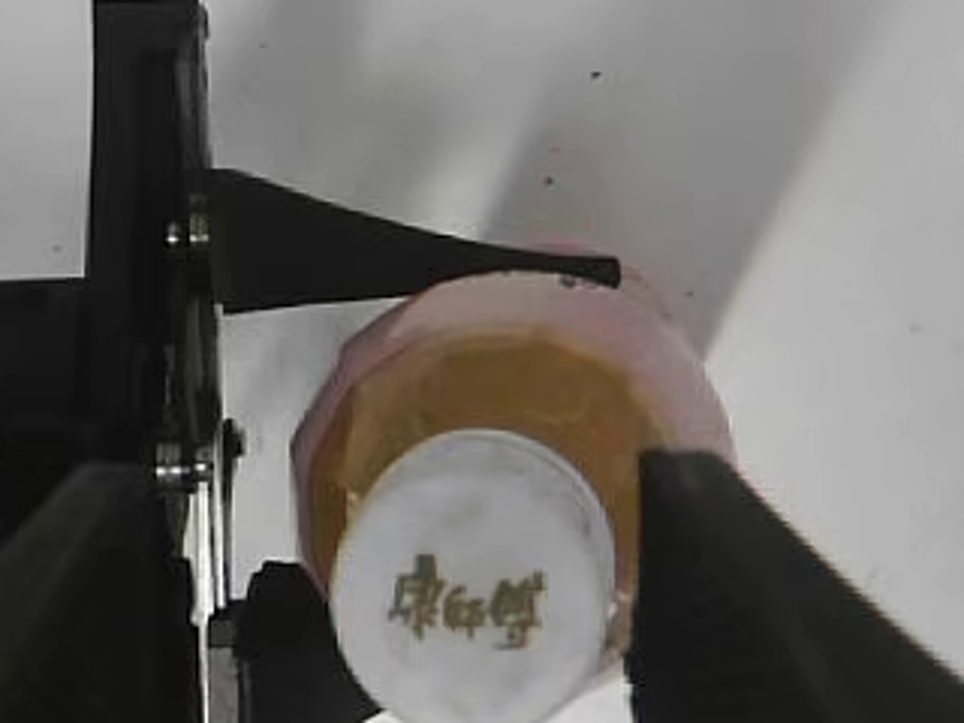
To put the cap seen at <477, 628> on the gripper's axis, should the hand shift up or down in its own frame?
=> down
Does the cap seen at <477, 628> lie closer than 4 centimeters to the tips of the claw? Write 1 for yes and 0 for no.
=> 1
